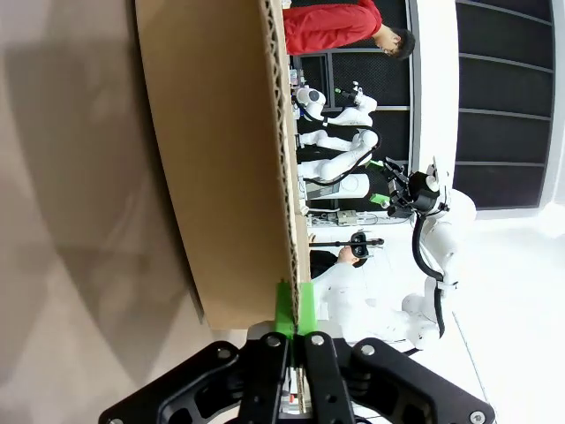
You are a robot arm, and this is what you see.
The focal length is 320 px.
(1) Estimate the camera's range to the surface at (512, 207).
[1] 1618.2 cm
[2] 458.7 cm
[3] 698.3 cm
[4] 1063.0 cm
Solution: 2
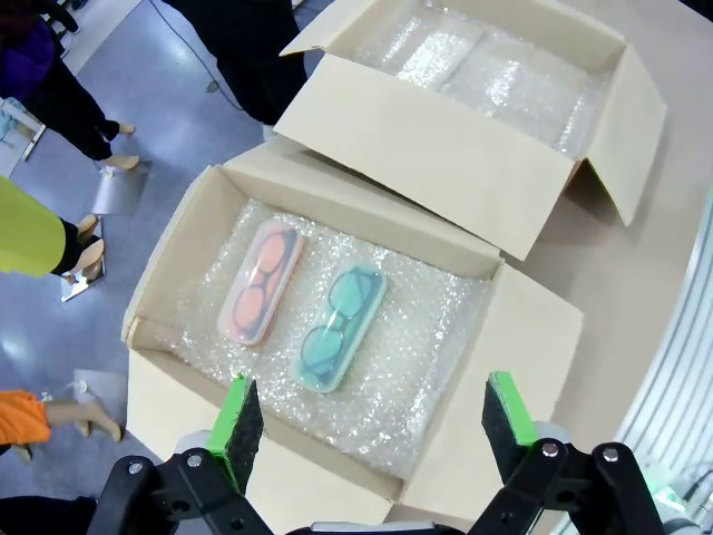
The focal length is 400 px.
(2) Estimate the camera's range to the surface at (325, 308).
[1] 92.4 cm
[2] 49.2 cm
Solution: 2
